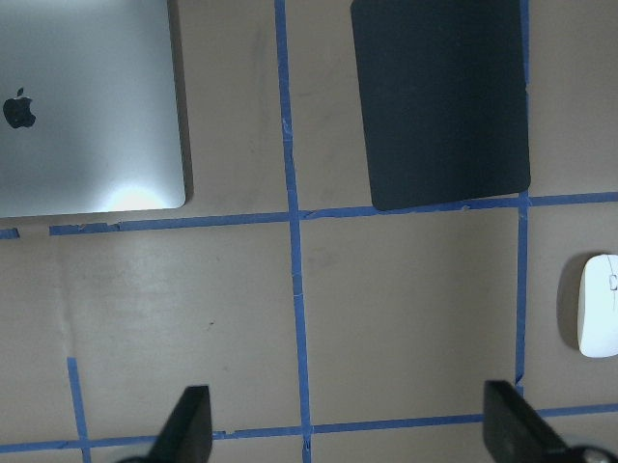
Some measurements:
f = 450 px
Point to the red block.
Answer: not visible
From the camera's point of view, is the mouse more than 20 cm away? Answer yes or no.
Answer: yes
